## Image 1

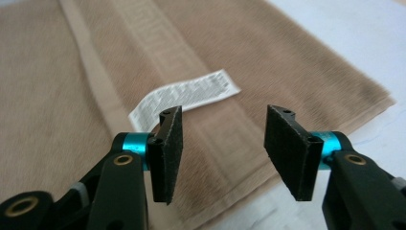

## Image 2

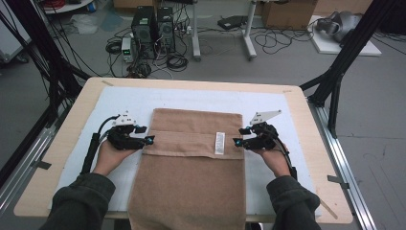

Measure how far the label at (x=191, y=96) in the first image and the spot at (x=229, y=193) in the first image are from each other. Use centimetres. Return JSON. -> {"answer_cm": 8.3}
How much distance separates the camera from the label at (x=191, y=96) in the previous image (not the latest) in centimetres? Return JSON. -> {"answer_cm": 17.8}
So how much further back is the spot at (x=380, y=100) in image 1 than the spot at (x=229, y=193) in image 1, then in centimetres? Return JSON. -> {"answer_cm": 3.1}
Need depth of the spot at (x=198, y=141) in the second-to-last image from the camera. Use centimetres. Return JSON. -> {"answer_cm": 16.2}
